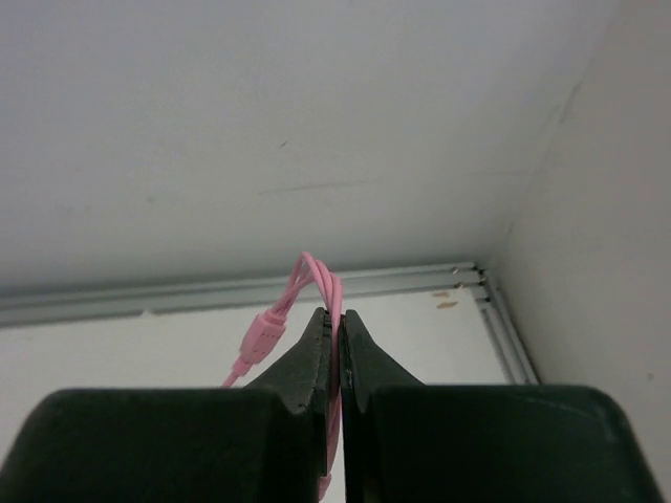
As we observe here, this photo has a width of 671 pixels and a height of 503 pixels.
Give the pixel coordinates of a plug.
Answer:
(260,341)

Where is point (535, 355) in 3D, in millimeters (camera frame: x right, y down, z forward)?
(273, 142, 574)

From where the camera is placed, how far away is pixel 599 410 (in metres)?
0.03

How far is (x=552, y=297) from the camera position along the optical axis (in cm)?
53.4

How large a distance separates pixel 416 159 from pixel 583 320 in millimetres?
273

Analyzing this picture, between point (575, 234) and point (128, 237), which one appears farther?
point (128, 237)

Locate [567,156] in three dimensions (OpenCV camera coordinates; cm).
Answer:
(26.9, -11.6, 48.4)

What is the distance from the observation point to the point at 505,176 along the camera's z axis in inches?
21.78

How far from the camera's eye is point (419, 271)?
25.88 inches

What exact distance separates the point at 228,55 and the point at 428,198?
310 millimetres

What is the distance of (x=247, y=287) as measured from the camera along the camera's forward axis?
0.61m

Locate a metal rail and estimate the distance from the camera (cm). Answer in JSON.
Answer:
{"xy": [419, 282], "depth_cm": 63.9}

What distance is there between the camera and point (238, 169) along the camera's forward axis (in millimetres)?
482

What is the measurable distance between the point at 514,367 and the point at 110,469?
1.951 ft

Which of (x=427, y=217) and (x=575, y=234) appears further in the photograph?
(x=427, y=217)

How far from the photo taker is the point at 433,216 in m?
0.59

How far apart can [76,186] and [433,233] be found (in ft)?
1.54

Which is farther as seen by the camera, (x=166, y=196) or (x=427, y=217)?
(x=427, y=217)

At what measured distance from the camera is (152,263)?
58.1 centimetres
